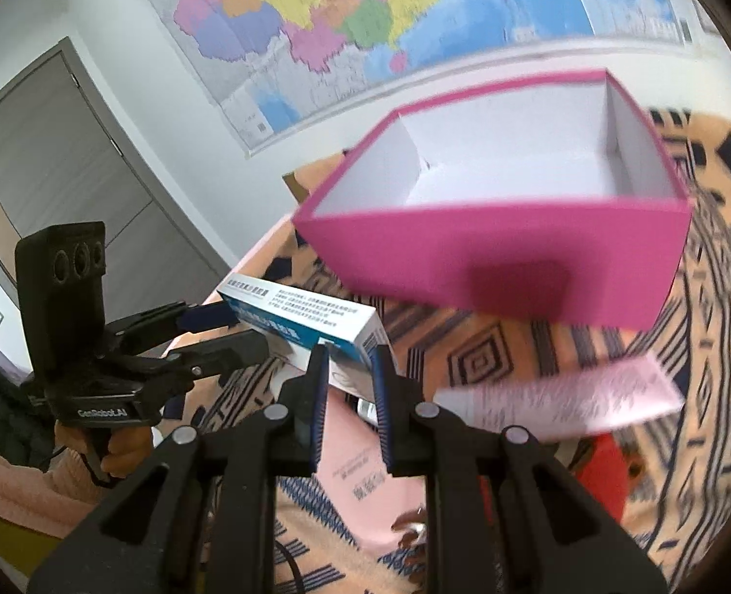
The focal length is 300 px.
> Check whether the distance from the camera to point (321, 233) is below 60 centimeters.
Yes.
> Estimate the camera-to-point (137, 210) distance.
102.0 centimeters.
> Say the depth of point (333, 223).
22.1 centimeters.
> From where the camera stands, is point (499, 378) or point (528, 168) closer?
Point (499, 378).
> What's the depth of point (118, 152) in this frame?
88.7 centimeters.
